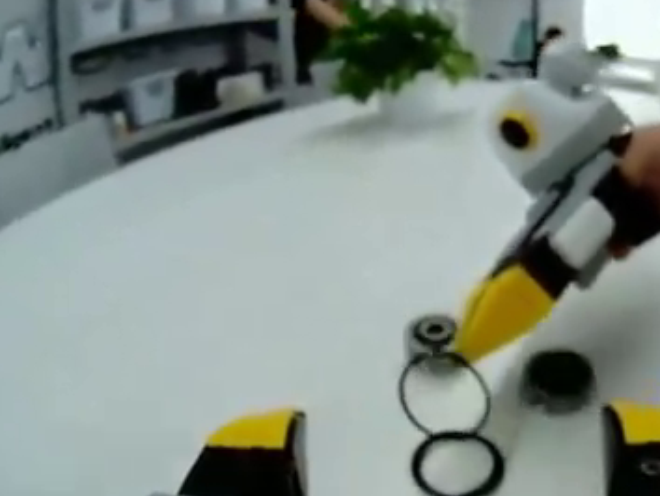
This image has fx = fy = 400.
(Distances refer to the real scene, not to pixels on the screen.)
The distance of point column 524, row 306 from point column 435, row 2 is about 430.6 cm.
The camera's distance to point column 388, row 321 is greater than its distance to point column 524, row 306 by 13.5 cm.
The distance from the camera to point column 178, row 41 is 232.4 cm.
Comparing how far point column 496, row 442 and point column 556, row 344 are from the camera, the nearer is point column 496, row 442.
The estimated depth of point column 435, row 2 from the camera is 348.1 cm.
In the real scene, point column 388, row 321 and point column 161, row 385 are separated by 18.3 cm, point to point.
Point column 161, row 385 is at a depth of 26.9 cm.
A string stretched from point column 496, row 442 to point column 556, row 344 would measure 9.2 cm.
